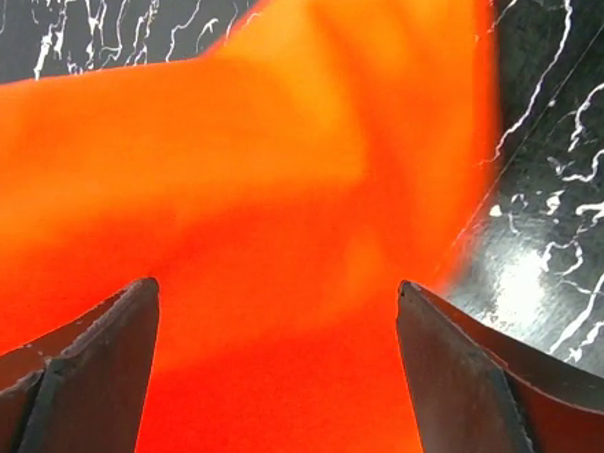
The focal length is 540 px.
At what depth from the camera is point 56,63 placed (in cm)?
44.7

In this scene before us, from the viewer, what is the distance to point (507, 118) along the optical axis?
0.297 meters

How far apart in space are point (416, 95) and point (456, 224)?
3.01 inches

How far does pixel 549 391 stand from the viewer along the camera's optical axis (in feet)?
0.246

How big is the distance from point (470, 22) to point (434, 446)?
23.7 cm

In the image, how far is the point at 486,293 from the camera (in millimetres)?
318

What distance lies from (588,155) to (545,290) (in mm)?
76

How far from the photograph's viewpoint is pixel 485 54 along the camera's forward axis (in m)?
0.297

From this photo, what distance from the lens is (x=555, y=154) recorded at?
0.290 metres

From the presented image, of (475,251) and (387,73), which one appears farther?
(475,251)

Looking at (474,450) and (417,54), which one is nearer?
(474,450)

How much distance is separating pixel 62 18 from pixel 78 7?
0.021 meters

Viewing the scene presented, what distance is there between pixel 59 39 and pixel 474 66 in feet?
1.116

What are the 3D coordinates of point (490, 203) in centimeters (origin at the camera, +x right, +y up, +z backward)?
(10.7, 1.3, -30.9)

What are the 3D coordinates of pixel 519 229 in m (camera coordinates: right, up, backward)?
(0.121, -0.002, -0.304)

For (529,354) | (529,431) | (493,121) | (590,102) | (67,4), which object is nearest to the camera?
(529,431)

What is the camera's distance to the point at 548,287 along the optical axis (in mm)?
302

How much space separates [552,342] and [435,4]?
0.196 meters

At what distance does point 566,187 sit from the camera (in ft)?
0.952

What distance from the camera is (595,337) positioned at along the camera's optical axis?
0.971 ft

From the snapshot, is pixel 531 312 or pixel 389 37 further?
pixel 531 312

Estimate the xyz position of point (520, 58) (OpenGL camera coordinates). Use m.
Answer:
(0.117, 0.090, -0.289)

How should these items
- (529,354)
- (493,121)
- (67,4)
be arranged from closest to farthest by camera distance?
(529,354), (493,121), (67,4)
